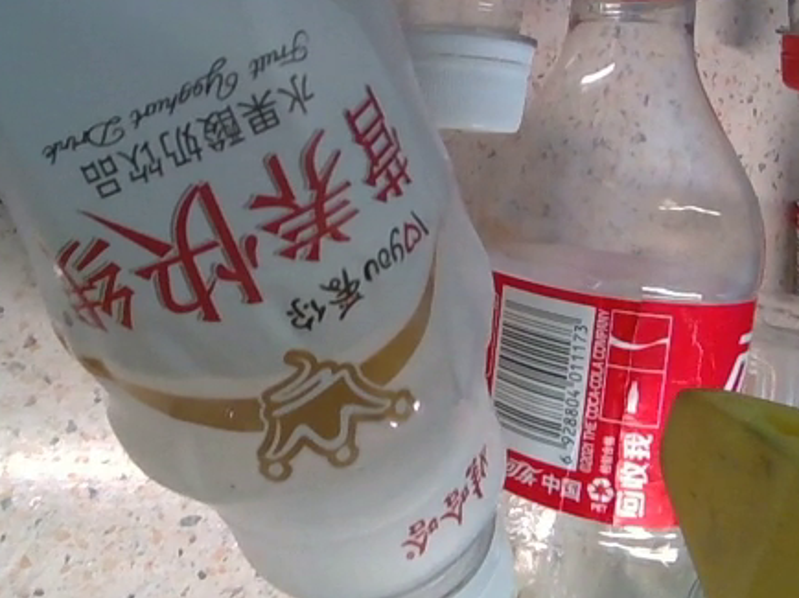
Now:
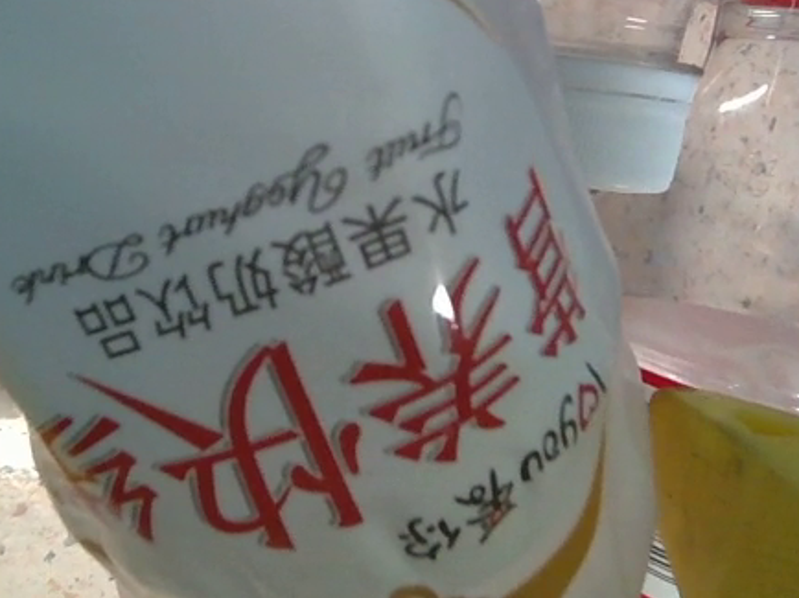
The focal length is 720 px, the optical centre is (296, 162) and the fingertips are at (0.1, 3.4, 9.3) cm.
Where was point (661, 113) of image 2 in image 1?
[503, 70]
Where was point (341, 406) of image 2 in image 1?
[244, 224]
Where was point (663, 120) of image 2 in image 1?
[505, 76]
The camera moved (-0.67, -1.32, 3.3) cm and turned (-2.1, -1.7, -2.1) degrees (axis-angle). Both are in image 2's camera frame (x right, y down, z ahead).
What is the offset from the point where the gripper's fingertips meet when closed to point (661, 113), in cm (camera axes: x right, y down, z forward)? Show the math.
Same point in image 1: (503, 70)
Lens distortion: small
Without the rotation = (503, 70) rotated by (2.1, 1.7, 2.1) degrees = (531, 50)
Shift in x = 531 - 661 = -130 px
Pixels from centre = 531 - 296 = 235 px
Depth = (focal length * move right - pixels from centre * move ahead) / shift = (720 * (-0.67) - 235 * 3.3) / (-130) = (-482.4 - 775.5) / (-130) = -1257.9 / (-130) = 9.7 cm
Right of the camera = (x - centre x) * depth / focal length = (661 - 296) * 9.7 / 720 = 4.9 cm
Down from the camera = (y - centre y) * depth / focal length = (113 - 162) * 9.7 / 720 = -0.7 cm
Offset = (right, down, depth) - fingertips = (4.9, -0.7, 9.7) - (0.1, 3.4, 9.3) = (4.8, -4.1, 0.4) cm
Would the fingertips close on that exact spot? no
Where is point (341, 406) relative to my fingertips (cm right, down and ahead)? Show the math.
Same point in image 1: (244, 224)
Lens distortion: small
Without the rotation = (244, 224) rotated by (2.1, 1.7, 2.1) degrees = (264, 196)
Shift in y = 196 - 406 = -210 px
Pixels from centre = 196 - 162 = 34 px
Depth = (focal length * move down - pixels from centre * move ahead) / shift = (720 * (-1.32) - 34 * 3.3) / (-210) = (-950.4 - 112.2) / (-210) = -1062.6 / (-210) = 5.1 cm
Right of the camera = (x - centre x) * depth / focal length = (341 - 296) * 5.1 / 720 = 0.3 cm
Down from the camera = (y - centre y) * depth / focal length = (406 - 162) * 5.1 / 720 = 1.7 cm
Offset = (right, down, depth) - fingertips = (0.3, 1.7, 5.1) - (0.1, 3.4, 9.3) = (0.2, -1.7, -4.2) cm
Would the fingertips close on that exact spot? no
